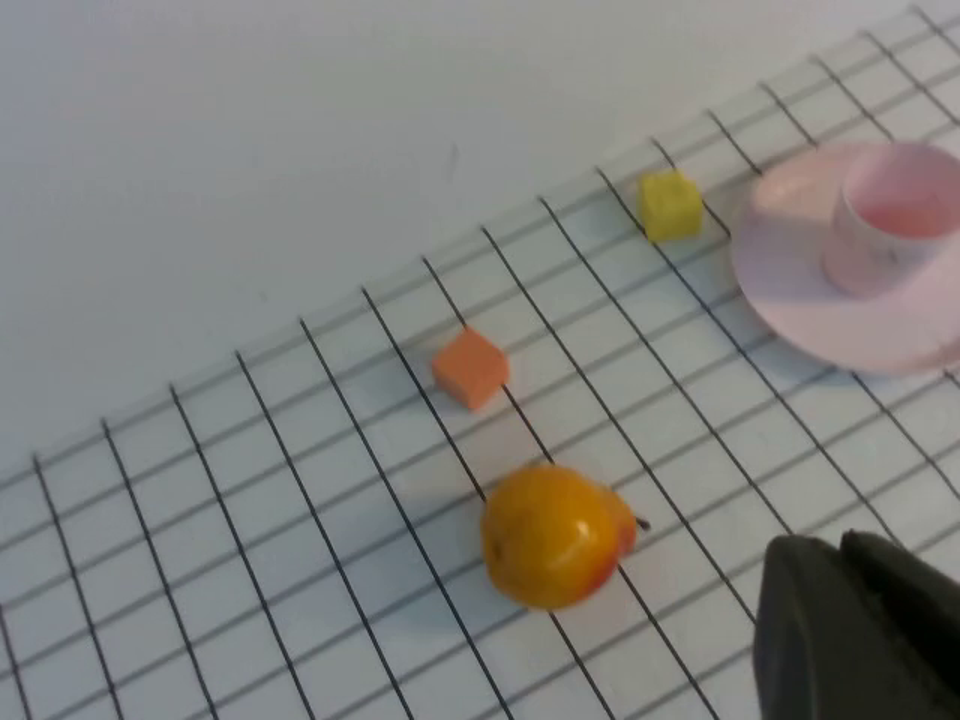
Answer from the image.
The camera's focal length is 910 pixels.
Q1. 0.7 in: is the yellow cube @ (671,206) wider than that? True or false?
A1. True.

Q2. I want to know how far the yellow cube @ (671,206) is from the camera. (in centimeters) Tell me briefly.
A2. The camera is separated from the yellow cube @ (671,206) by 61 cm.

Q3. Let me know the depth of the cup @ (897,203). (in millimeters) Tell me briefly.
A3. The distance from the camera to the cup @ (897,203) is 563 mm.

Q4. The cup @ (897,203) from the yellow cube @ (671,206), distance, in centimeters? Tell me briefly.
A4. The distance separating the cup @ (897,203) and the yellow cube @ (671,206) is roughly 14 cm.

